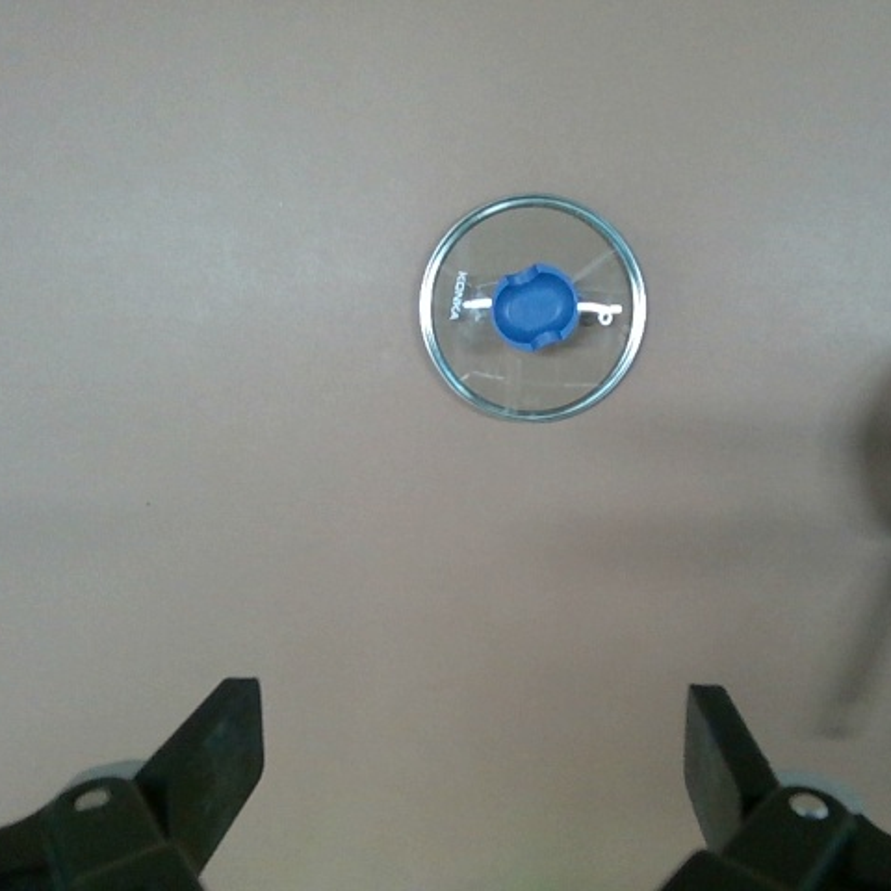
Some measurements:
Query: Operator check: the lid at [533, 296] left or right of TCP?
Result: Going by the photo, right.
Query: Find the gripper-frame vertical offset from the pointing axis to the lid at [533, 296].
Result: It's 14.2 centimeters up in the gripper's frame.
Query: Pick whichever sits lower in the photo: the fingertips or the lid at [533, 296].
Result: In the photo, the fingertips appear lower than the lid at [533, 296].
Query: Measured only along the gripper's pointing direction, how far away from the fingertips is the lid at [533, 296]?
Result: 35.6 centimeters in the pointing direction.
